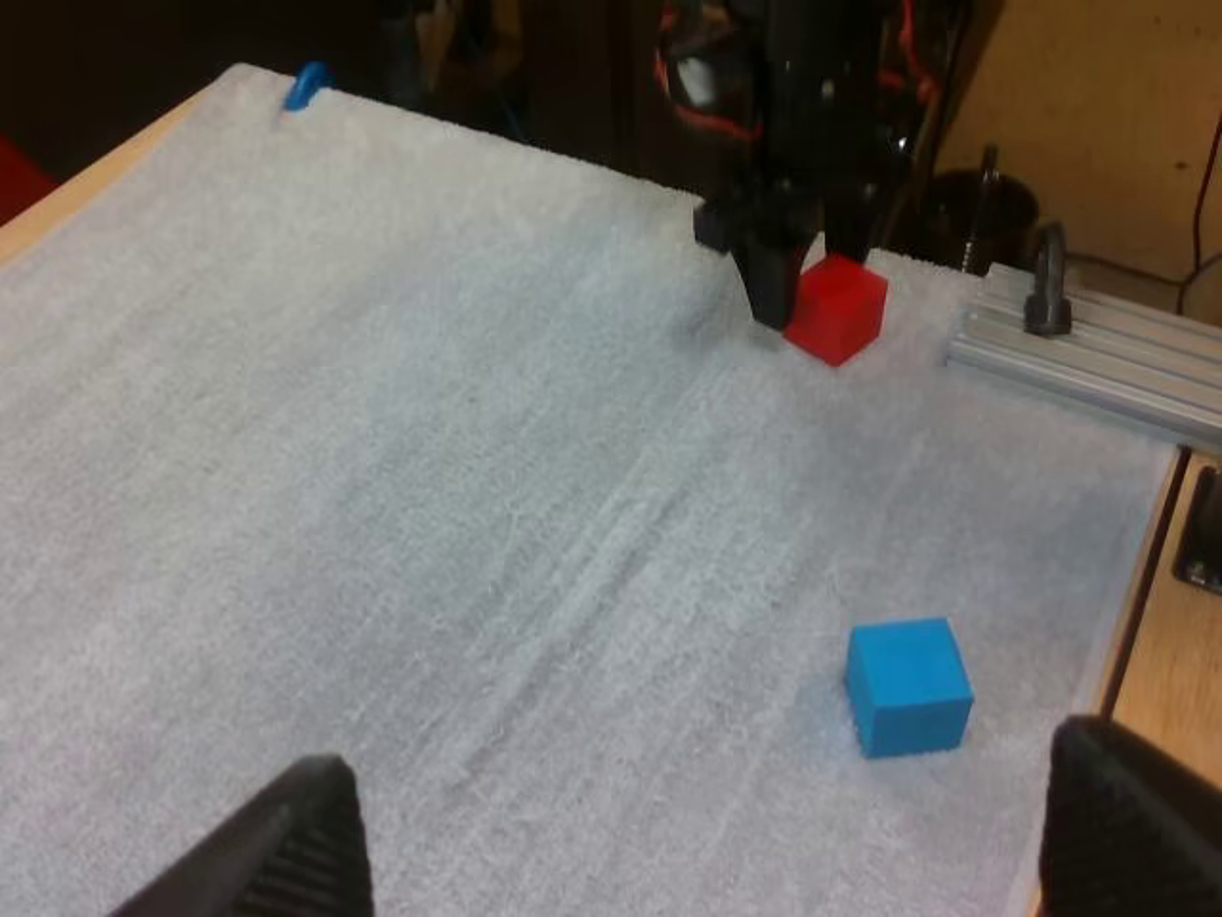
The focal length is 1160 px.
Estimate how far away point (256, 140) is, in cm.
68.8
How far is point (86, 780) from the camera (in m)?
0.432
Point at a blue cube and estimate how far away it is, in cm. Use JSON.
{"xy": [909, 688], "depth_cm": 42.3}
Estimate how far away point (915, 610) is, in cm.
48.8
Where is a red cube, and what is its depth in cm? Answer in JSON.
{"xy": [839, 312], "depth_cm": 55.1}
